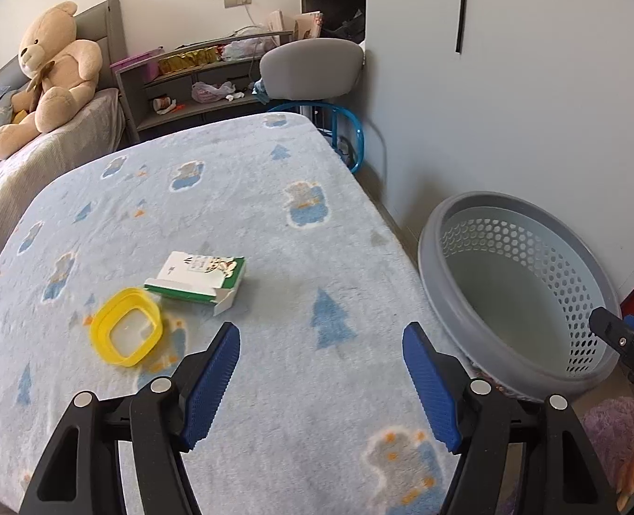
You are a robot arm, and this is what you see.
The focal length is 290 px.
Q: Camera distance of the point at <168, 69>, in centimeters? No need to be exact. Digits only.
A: 127
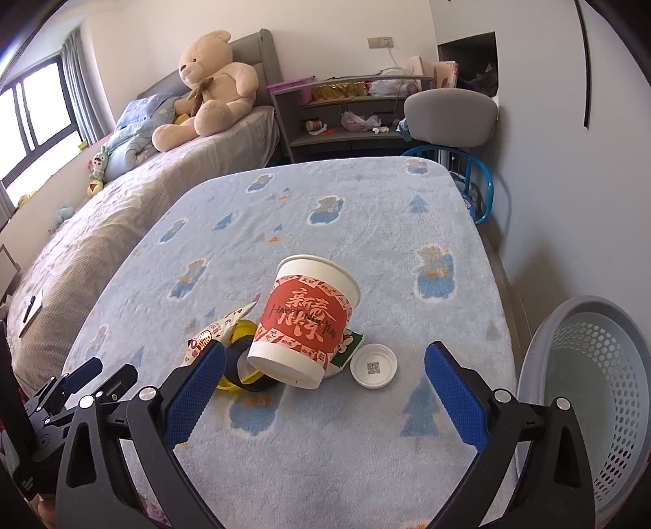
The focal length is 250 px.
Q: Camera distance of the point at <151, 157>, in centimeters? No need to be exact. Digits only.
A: 122
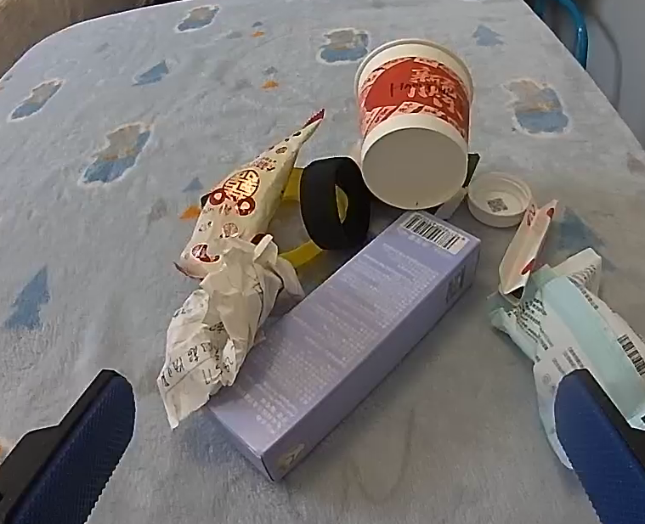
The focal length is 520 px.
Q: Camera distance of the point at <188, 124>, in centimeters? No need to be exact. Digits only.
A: 42
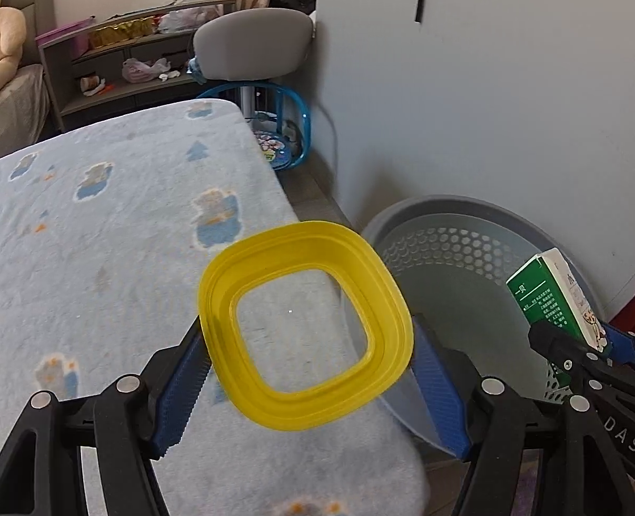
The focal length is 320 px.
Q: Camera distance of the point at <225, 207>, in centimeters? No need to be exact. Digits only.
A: 32
